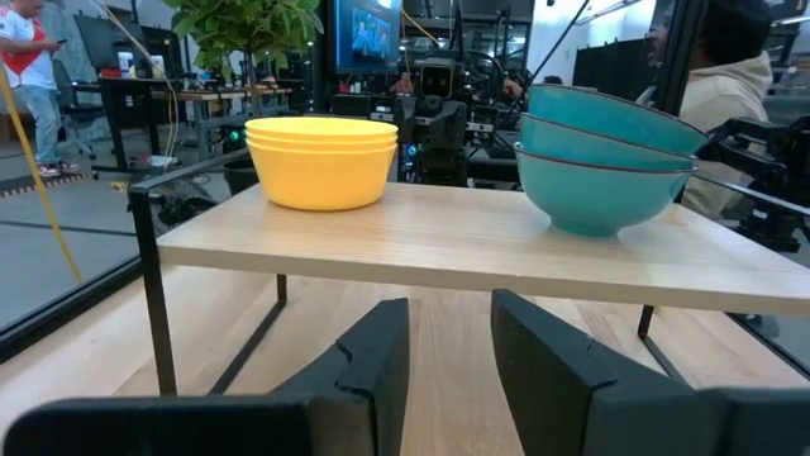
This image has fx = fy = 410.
**Question:** distance from fingertips to the yellow mini bowl at (262, 139)? [metres]
**Answer:** 0.220

